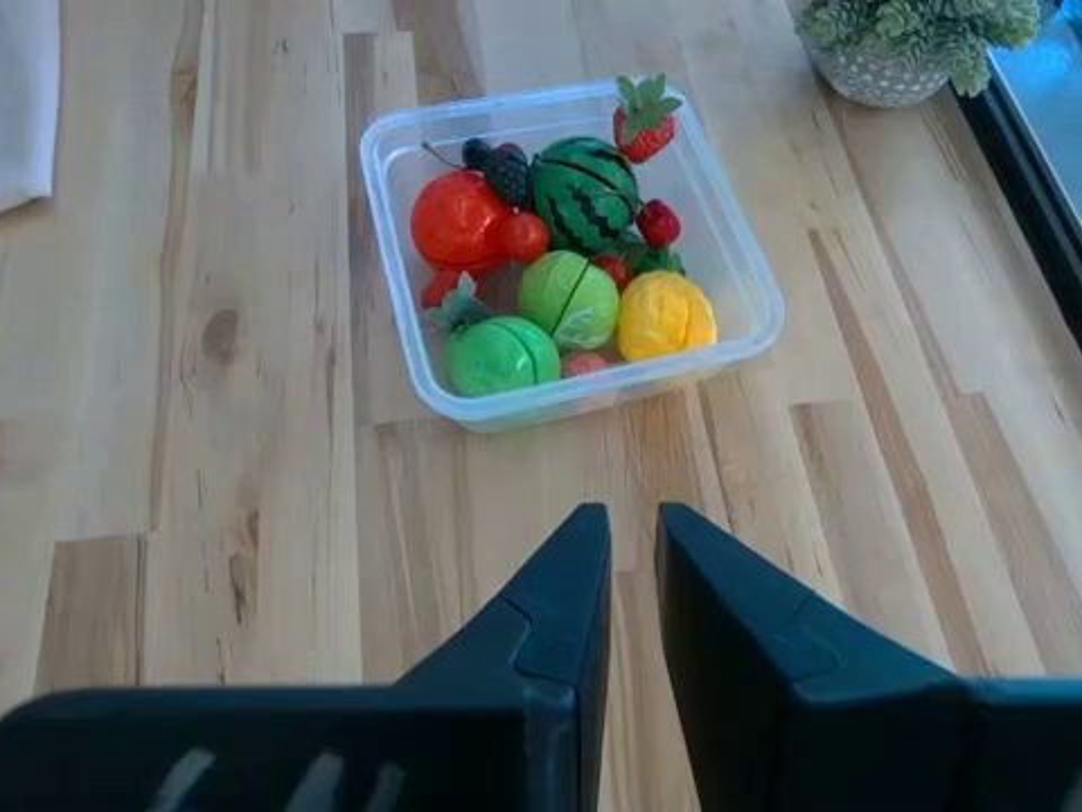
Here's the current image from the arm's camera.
- From this photo, how wide is the produce? In m, please. Answer in JSON.
- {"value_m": 0.054}
